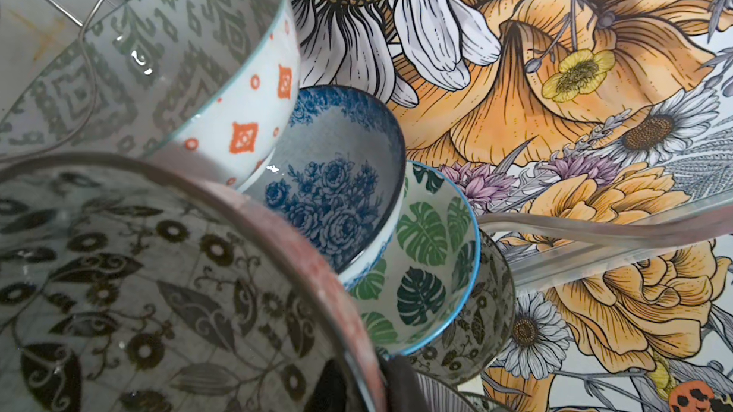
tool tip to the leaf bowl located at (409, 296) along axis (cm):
13
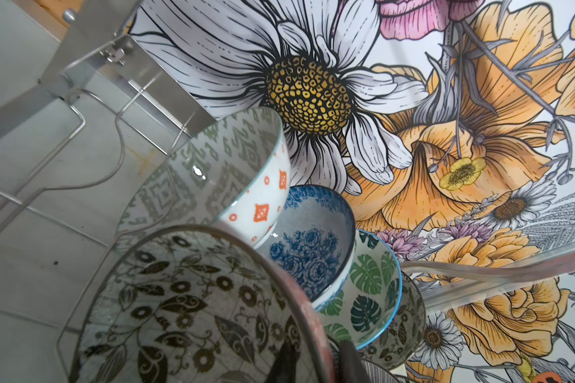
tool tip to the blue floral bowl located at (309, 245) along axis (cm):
14
